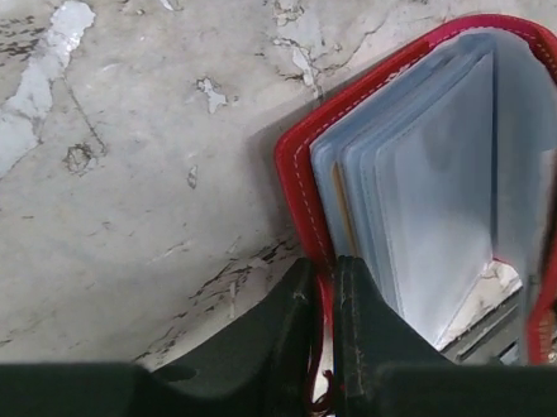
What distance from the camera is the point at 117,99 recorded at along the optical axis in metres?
0.111

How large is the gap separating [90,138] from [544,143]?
117 mm

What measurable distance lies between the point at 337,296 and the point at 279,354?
0.098 ft

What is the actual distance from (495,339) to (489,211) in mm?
132

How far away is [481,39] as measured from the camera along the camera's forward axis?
0.149 m

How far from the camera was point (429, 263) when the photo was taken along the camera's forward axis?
155mm

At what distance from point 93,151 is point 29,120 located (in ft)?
0.042

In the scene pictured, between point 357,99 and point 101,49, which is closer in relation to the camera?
point 101,49

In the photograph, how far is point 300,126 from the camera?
5.13 inches

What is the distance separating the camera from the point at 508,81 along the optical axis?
0.488 feet

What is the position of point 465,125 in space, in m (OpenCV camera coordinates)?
(0.051, -0.023, 0.144)

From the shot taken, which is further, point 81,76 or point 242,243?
point 242,243

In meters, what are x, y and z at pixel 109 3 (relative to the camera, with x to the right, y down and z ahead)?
(-0.030, -0.037, 0.103)

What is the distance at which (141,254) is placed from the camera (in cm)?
13.0

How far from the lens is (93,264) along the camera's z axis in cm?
12.4

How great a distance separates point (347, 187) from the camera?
0.131 metres

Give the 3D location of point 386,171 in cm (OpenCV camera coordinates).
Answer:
(2.6, -0.9, 12.9)

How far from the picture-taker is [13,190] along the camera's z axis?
108 millimetres

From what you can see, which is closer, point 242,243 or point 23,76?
point 23,76

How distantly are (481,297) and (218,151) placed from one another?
0.164 metres

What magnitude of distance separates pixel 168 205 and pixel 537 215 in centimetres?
10.1
